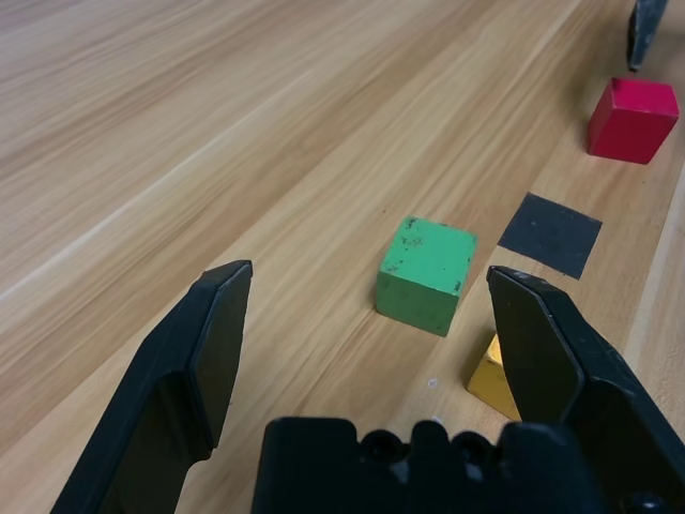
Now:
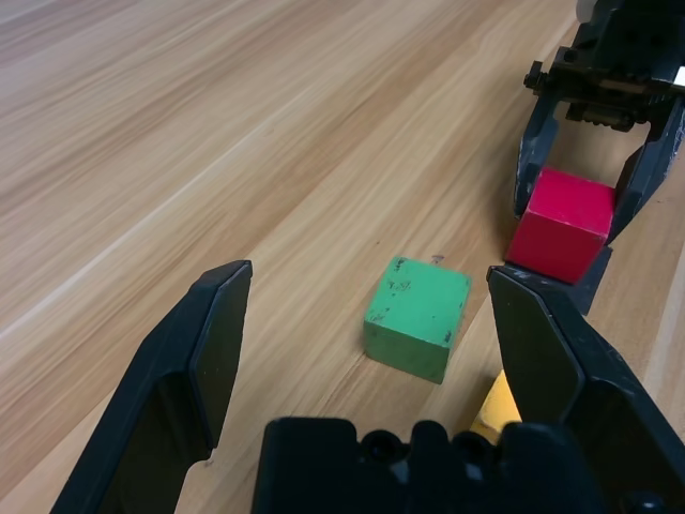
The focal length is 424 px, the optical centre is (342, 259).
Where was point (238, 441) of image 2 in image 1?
[254, 385]
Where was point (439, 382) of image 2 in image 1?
[444, 335]
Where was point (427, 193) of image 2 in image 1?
[431, 168]
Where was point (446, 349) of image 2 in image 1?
[456, 297]
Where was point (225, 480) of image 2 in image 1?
[243, 418]
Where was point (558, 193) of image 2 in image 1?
moved
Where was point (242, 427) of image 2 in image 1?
[258, 372]
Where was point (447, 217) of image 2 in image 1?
[450, 190]
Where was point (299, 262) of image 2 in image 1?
[309, 227]
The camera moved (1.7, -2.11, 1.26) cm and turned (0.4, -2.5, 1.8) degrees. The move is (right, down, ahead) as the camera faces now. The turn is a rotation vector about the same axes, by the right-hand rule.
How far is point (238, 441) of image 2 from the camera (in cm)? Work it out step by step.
In image 1: (254, 385)
Lens distortion: small
With the camera's turn undone = (254, 385) rotated by (-0.4, 2.5, -1.8) degrees = (277, 390)
Shift in y = 390 - 441 = -51 px
Pixels from centre = 390 - 259 = 131 px
Depth = (focal length * move down - pixels from centre * move ahead) / shift = (424 * (-2.11) - 131 * 1.26) / (-51) = (-894.64 - 165.06) / (-51) = -1059.7 / (-51) = 20.8 cm
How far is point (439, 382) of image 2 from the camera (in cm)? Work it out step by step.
In image 1: (444, 335)
Lens distortion: small
With the camera's turn undone = (444, 335) rotated by (-0.4, 2.5, -1.8) degrees = (466, 335)
Shift in y = 335 - 382 = -47 px
Pixels from centre = 335 - 259 = 76 px
Depth = (focal length * move down - pixels from centre * move ahead) / shift = (424 * (-2.11) - 76 * 1.26) / (-47) = (-894.64 - 95.76) / (-47) = -990.4 / (-47) = 21.1 cm
